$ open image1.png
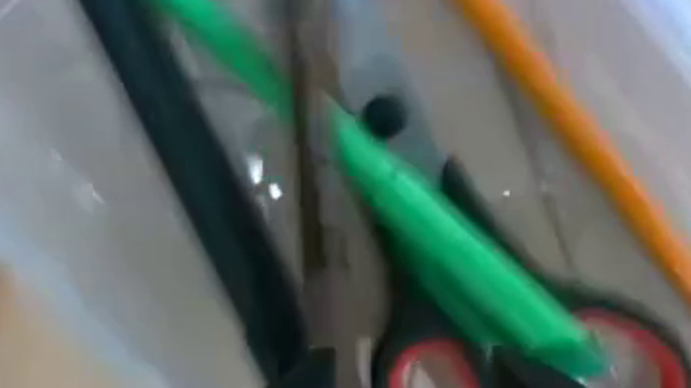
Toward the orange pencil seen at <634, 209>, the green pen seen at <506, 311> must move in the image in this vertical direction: up.
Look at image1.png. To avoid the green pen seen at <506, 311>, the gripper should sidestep left.
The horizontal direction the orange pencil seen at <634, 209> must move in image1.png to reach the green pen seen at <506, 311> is left.
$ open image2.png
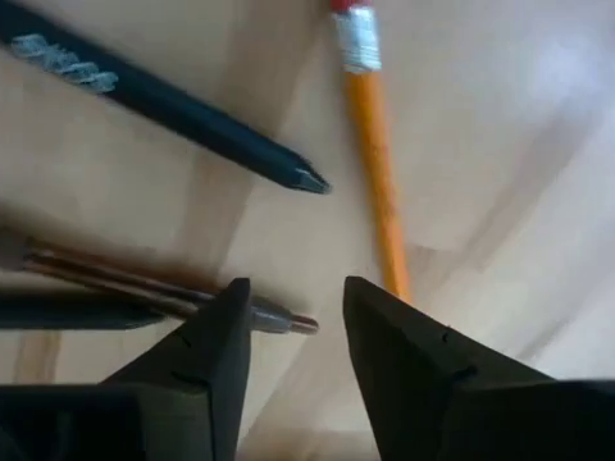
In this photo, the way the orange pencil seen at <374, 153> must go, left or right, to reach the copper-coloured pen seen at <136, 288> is left.
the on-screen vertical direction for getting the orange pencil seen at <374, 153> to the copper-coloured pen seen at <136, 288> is down
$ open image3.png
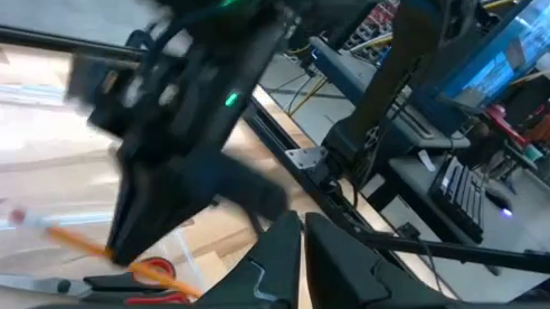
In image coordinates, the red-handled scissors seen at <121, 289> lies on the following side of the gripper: left.
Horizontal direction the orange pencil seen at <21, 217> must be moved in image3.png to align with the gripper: right.
